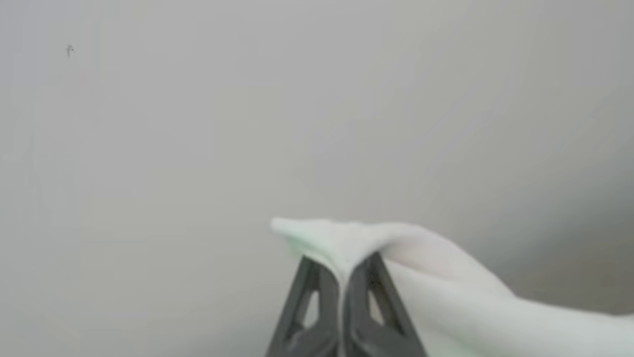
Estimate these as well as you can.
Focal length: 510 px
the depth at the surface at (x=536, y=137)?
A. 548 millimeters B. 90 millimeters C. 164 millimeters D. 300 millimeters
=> A
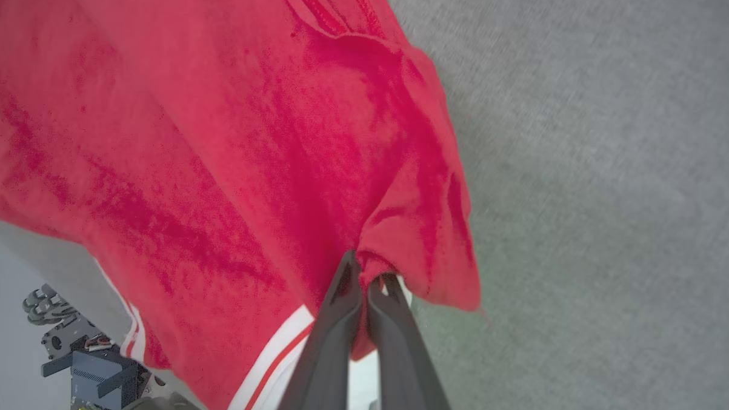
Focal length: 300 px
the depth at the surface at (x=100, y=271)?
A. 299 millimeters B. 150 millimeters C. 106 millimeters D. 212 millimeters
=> D
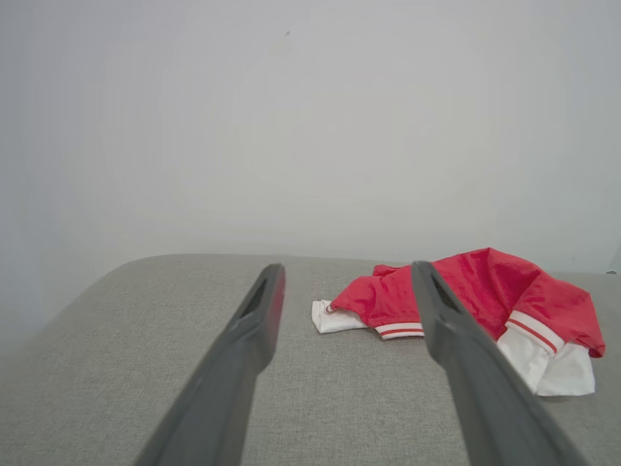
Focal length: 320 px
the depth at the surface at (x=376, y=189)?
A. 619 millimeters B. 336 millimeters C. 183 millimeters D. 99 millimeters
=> A
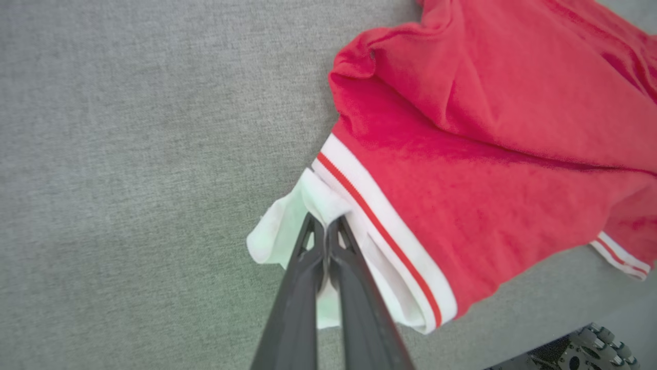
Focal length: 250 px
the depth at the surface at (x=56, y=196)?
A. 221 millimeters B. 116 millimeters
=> B
